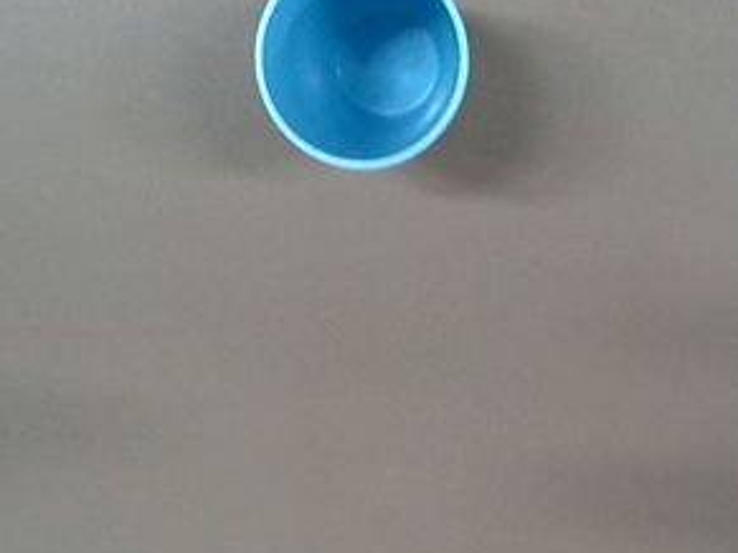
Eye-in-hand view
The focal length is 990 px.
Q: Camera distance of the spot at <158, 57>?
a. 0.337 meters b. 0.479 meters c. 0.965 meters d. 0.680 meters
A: b
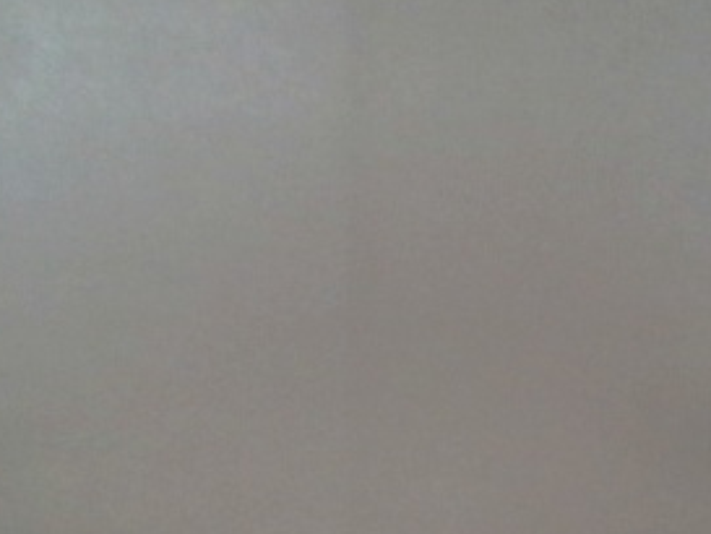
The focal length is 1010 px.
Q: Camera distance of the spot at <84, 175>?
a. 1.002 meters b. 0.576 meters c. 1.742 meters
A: b
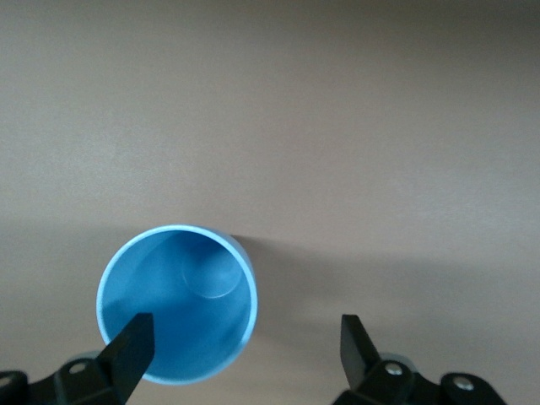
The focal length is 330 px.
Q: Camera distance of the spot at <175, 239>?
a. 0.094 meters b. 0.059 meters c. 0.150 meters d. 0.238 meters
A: d
